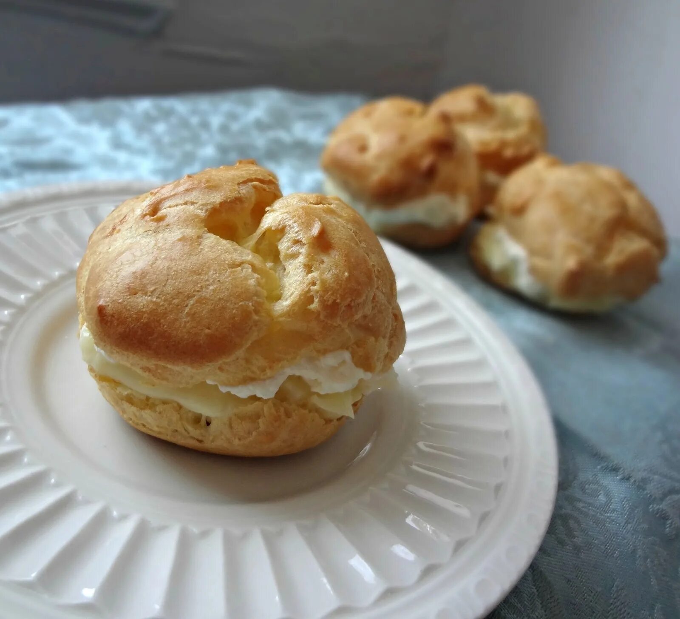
If I'm looking through this camera, how far away is the bottom half of cream puff seen at x=240, y=406? No need to be exact.

about 22 cm

I need to know which is nearer the camera, the spot at x=35, y=291 or the whipped cream filling seen at x=224, y=401.

the whipped cream filling seen at x=224, y=401

Of the spot at x=511, y=451 and the cream puff seen at x=236, y=313, which one is farther from the camera?

the spot at x=511, y=451

The spot at x=593, y=477 is less than 19 cm from camera, true?

no

Quick check: how far is the whipped cream filling seen at x=224, y=401 from the cream puff seen at x=236, y=313? No need to be exact.

about 2 cm

